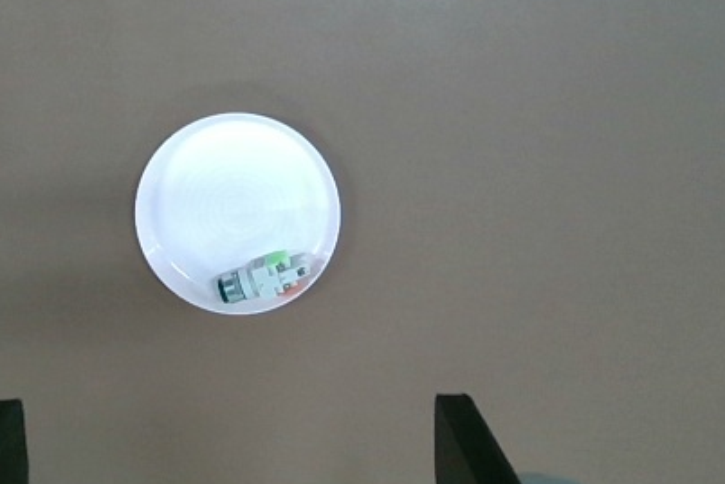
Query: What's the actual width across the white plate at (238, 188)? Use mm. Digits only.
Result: 184
